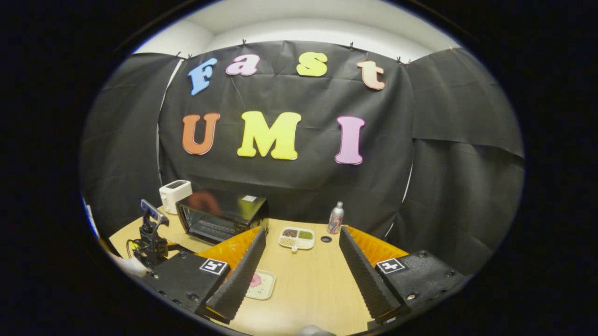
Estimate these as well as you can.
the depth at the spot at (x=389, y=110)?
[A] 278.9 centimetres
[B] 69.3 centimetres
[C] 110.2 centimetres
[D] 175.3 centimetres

[B]

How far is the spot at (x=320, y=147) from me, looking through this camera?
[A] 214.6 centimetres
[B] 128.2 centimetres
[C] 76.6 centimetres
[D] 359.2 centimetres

[C]

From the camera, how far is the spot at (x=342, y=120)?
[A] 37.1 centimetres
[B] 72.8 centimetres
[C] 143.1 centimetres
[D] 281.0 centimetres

[B]

